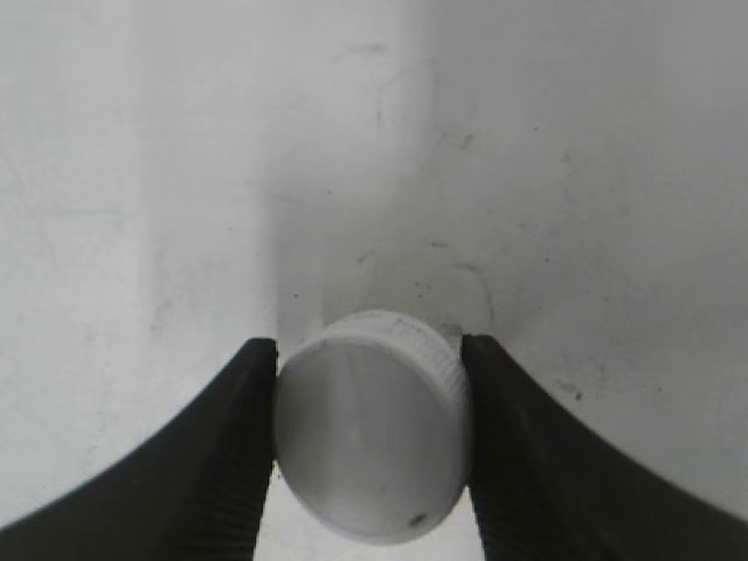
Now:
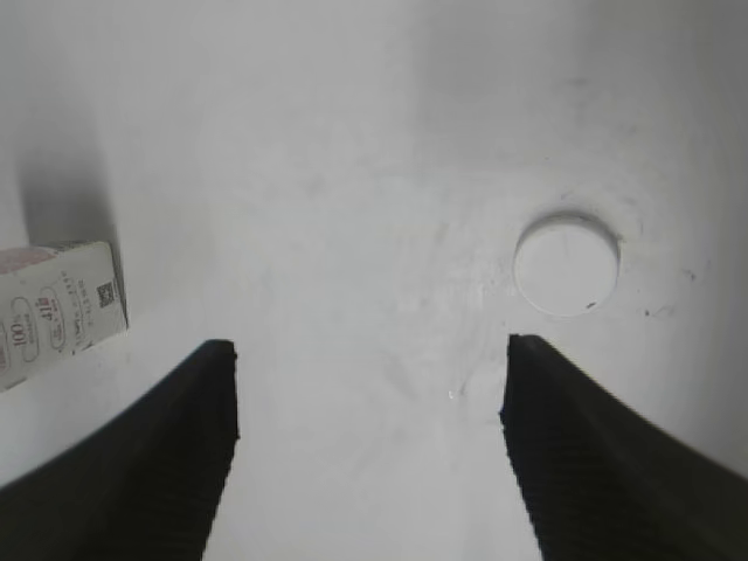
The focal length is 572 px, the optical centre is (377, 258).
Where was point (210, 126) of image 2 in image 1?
out of view
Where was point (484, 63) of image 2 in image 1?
[194, 18]
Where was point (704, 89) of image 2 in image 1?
[568, 64]
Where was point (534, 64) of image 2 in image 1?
[281, 21]
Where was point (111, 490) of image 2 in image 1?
on the gripper
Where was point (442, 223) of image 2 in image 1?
[154, 309]
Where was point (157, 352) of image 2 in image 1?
out of view
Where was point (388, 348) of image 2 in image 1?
hidden
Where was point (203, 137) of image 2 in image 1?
out of view
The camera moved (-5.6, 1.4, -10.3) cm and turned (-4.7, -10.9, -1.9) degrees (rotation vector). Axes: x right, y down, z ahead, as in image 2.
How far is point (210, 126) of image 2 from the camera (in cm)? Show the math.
In image 1: out of view, so can't triangulate
Estimated depth ~ 27.7 cm
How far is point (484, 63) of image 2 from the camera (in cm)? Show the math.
In image 1: (194, 18)
Lens distortion: small
Without the rotation = (194, 18) rotated by (4.7, 10.9, 1.9) degrees = (312, -32)
Disparity in x = 312 - 484 = -172 px
Pixels from centre = 312 - 377 = -65 px
Depth = (focal length * move right - pixels from centre * move ahead) / disparity = (572 * (-5.6) - (-65) * (-10.3)) / (-172) = (-3203.2 - 669.5) / (-172) = -3872.7 / (-172) = 22.5 cm
